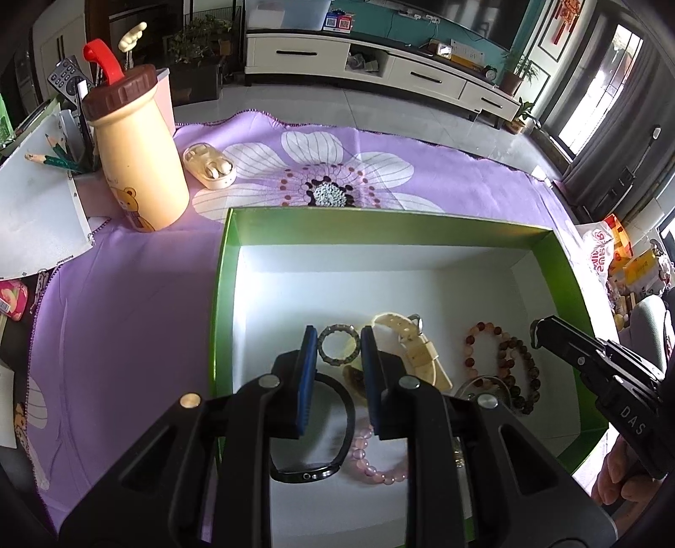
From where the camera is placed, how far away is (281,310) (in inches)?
7.02

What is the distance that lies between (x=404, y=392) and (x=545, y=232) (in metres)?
0.219

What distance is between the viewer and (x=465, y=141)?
1366mm

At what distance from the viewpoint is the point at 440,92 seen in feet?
4.509

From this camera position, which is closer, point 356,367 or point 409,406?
point 409,406

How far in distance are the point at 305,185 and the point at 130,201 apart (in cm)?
16.4

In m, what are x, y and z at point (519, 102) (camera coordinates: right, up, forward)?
(1.602, 1.453, 1.503)

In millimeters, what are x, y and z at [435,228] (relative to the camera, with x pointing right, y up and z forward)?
(66, 26, 165)

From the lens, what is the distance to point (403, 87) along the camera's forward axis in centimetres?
135.5

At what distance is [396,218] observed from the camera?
152 millimetres

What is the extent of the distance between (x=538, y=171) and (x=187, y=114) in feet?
8.108

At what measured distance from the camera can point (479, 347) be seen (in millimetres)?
189

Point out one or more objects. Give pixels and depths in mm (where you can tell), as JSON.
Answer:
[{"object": "green box", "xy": [223, 270], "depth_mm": 115}, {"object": "small white earbud case", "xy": [209, 165], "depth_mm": 221}, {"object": "purple flowered cloth", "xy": [127, 303], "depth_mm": 155}, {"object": "black band", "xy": [337, 425]}, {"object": "pink bead bracelet", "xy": [375, 463]}, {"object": "small grey-green bead ring", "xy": [337, 343]}]

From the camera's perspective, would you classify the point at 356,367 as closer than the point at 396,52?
Yes

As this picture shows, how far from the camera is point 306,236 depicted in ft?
0.516

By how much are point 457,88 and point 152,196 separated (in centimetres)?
192.4

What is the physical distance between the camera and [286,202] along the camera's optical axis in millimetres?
231

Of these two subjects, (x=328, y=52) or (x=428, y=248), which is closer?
(x=428, y=248)
